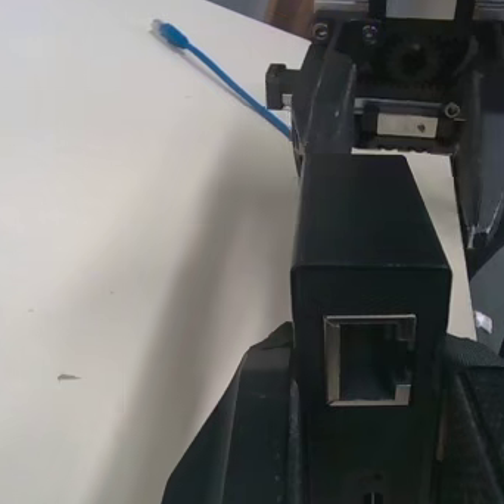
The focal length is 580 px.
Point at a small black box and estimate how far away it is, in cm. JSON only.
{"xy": [369, 261], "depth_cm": 7.5}
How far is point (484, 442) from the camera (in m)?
0.065
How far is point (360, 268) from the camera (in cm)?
7.4
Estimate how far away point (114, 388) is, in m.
0.197
